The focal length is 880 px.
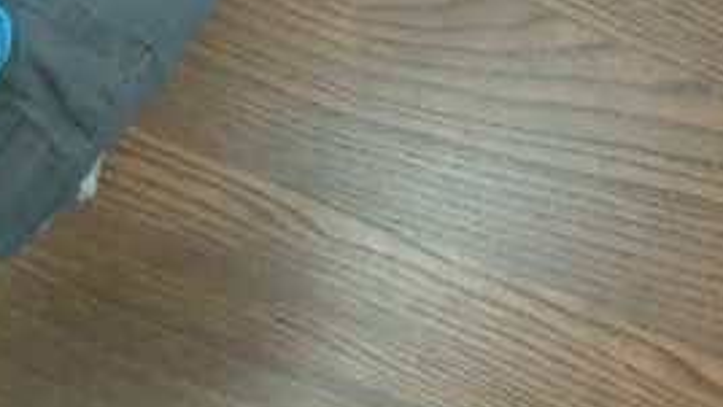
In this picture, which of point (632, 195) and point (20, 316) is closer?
point (20, 316)

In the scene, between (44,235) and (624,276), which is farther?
(624,276)

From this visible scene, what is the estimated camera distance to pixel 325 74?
1.303 ft

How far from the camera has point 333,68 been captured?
1.304 feet

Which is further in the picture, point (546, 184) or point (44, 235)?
point (546, 184)

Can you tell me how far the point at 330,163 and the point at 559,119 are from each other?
0.359 feet

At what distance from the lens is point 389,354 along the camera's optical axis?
0.40 metres

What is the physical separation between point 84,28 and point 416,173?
15.8 cm

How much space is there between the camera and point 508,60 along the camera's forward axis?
1.337 feet

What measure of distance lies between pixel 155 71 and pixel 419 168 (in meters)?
0.13

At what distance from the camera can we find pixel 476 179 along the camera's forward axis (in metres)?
0.41

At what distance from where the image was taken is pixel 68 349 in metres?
0.39

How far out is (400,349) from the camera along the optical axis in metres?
0.40

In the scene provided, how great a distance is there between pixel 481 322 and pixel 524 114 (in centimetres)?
9.9

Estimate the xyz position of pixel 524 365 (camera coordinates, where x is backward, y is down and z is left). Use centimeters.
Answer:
(-41.0, 7.6, -7.7)

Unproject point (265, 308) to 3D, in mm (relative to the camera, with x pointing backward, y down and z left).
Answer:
(-395, 48, 43)

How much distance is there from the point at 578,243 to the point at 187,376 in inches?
7.51

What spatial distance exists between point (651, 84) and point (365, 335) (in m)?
0.18

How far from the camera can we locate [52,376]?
38.4cm

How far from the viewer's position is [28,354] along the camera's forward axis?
383 millimetres

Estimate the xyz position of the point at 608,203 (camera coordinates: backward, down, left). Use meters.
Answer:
(-0.414, 0.000, -0.116)
